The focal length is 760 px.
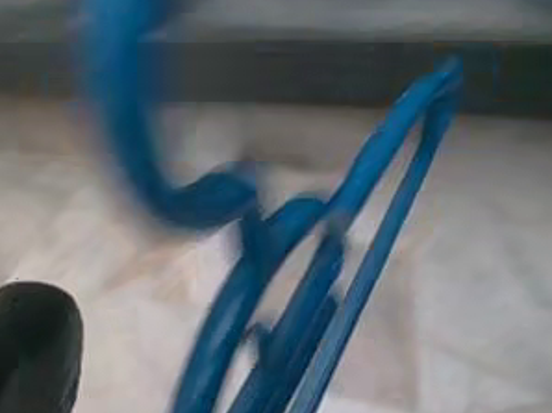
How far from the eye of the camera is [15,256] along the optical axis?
3.704 feet

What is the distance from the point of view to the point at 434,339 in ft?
3.383

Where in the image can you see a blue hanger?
[275, 363]

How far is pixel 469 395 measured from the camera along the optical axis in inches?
38.44

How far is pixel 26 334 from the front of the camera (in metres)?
0.081

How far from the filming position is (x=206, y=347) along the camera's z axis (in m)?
0.130
